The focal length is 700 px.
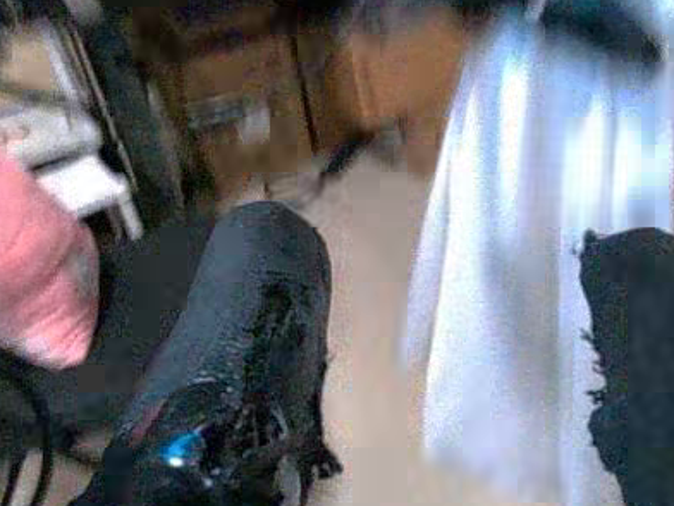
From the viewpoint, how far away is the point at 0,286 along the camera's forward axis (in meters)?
0.86

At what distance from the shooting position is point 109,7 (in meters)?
0.26

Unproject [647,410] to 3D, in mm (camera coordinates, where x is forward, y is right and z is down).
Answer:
(74, 34, 17)

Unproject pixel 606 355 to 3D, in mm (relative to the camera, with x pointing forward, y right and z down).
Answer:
(89, 35, 14)

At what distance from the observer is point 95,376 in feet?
2.94

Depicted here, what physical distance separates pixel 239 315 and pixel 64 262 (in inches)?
35.40

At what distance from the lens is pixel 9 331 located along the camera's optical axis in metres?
0.89

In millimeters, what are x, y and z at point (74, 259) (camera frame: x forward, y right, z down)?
(927, -334, 6)

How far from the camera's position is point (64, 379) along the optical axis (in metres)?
0.90

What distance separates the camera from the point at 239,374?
0.222 ft

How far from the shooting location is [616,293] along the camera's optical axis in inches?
3.49

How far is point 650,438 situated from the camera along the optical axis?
72 mm

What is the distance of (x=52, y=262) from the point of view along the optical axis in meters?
0.90
